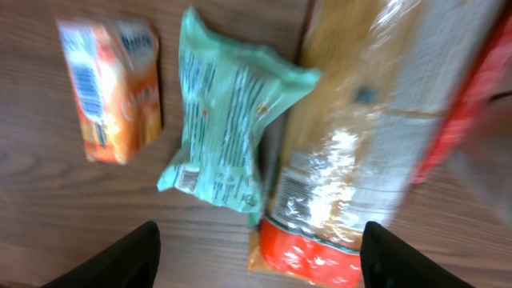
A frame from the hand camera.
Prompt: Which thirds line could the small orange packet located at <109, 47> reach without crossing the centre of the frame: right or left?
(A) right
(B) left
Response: B

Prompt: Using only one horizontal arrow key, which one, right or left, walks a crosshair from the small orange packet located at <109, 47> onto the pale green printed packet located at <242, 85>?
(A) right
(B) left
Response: A

